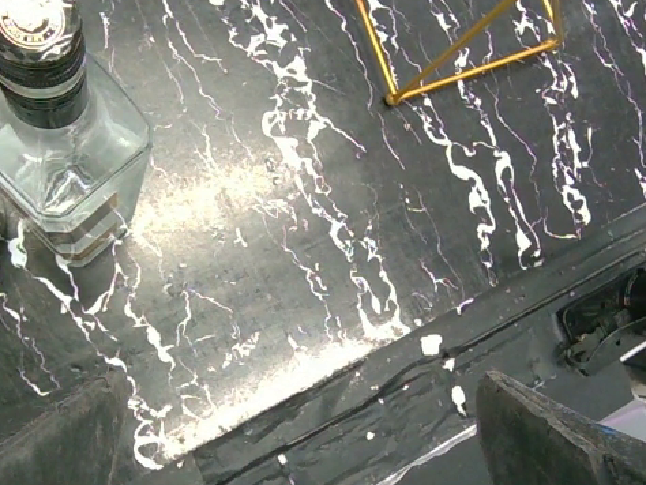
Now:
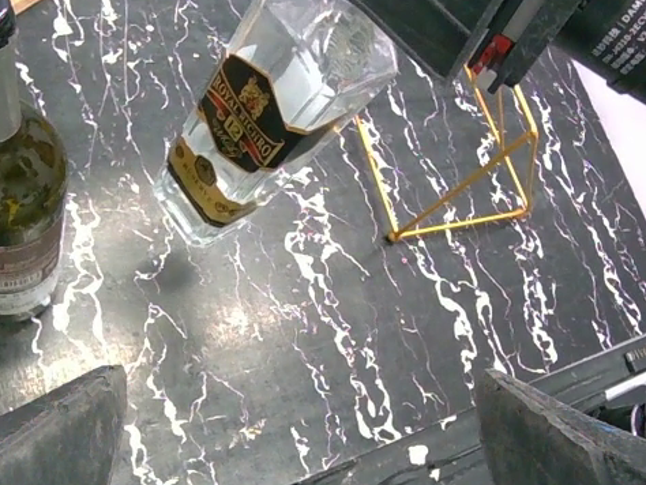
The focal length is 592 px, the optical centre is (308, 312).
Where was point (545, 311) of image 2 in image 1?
[579, 164]
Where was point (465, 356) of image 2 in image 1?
[482, 231]
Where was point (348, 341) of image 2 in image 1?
[345, 233]
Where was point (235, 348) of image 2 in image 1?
[217, 259]
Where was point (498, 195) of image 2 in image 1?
[523, 24]
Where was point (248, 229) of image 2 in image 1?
[217, 116]
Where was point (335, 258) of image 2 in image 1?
[324, 135]
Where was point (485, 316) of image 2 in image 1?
[506, 181]
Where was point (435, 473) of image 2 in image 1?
[449, 363]
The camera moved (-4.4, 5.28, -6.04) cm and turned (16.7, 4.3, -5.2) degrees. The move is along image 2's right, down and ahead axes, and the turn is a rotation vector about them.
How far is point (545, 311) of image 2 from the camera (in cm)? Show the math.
Match in image 1: (579, 164)
Lens distortion: small
Without the rotation = (579, 164) rotated by (-16.7, -4.3, 5.2) degrees = (525, 363)
Parallax in y = 363 - 311 = 52 px
Pixels from centre = 363 - 312 = 51 px
Depth = (focal length × move down - pixels from centre × move ahead) / parallax = (592 × 5.28 - 51 × (-6.04)) / 52 = (3125.76 - (-308.04)) / 52 = 3433.8 / 52 = 66.0 cm
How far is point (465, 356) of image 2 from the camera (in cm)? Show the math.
Match in image 1: (482, 231)
Lens distortion: small
Without the rotation = (482, 231) rotated by (-16.7, -4.3, 5.2) degrees = (434, 419)
Parallax in y = 419 - 356 = 63 px
Pixels from centre = 419 - 312 = 107 px
Depth = (focal length × move down - pixels from centre × move ahead) / parallax = (592 × 5.28 - 107 × (-6.04)) / 63 = (3125.76 - (-646.28)) / 63 = 3772.04 / 63 = 59.9 cm
